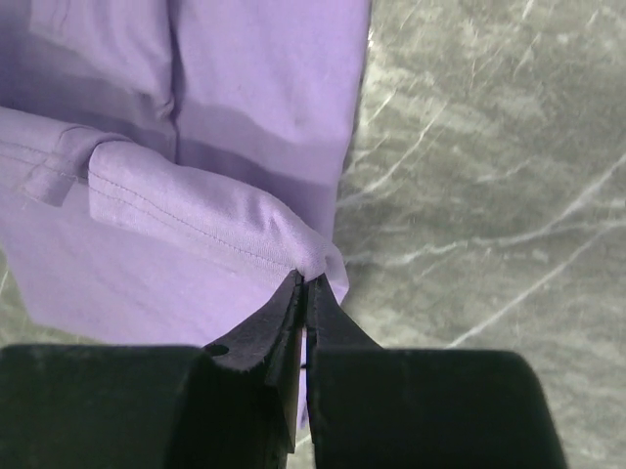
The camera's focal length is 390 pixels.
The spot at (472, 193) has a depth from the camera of 19.0 cm.
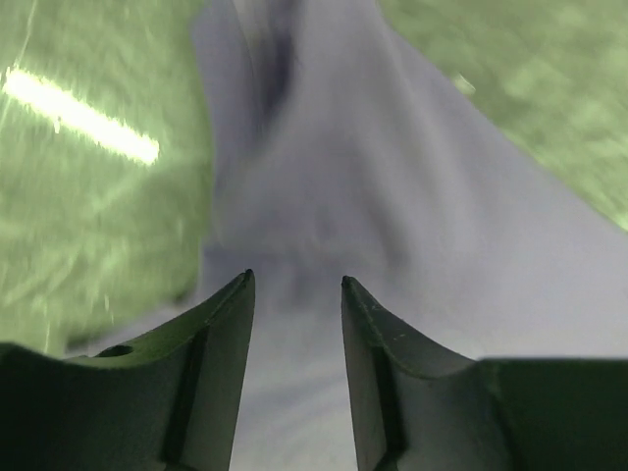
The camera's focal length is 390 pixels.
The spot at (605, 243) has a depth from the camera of 21.8 cm.
